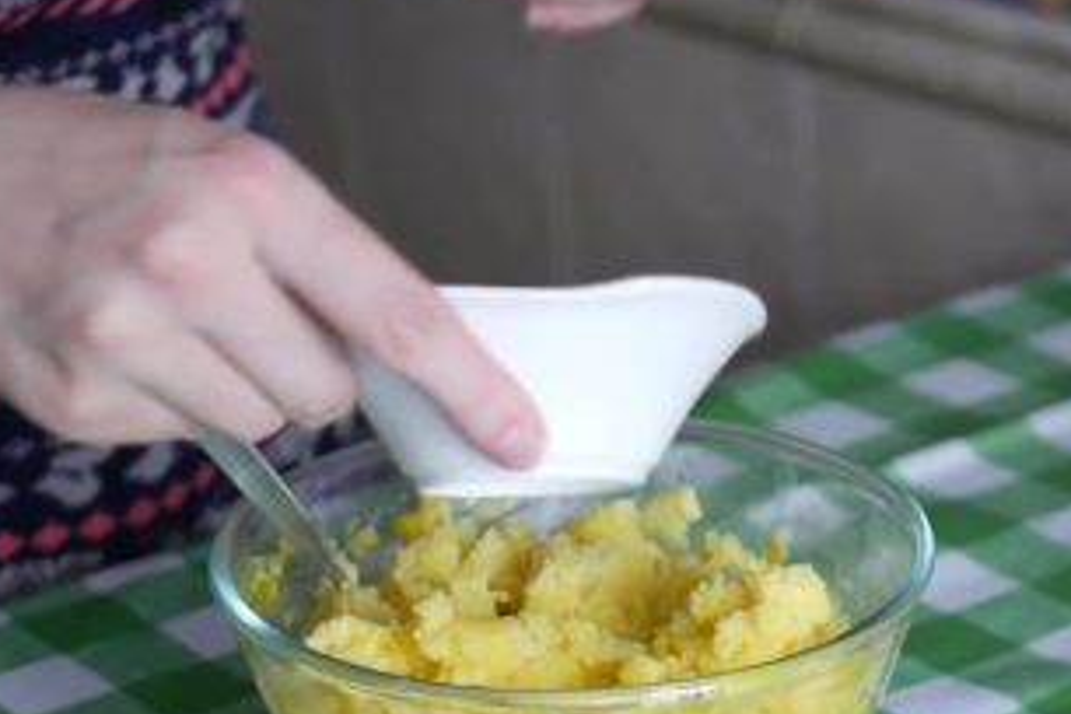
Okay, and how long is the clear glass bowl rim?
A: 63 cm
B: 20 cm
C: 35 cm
B
